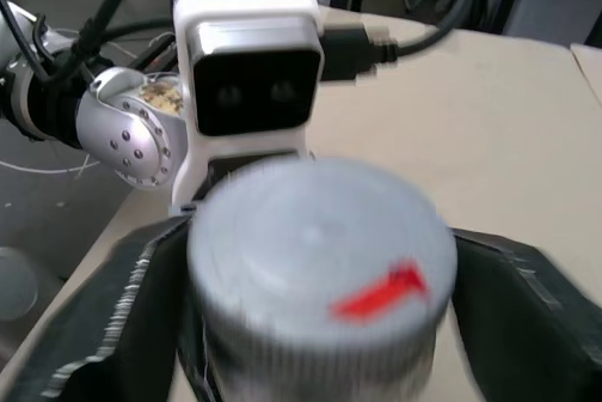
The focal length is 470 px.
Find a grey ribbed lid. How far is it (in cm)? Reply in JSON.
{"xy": [308, 248], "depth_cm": 8.1}
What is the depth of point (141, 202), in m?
0.315
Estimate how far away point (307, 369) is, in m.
0.071
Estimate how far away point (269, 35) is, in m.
0.140
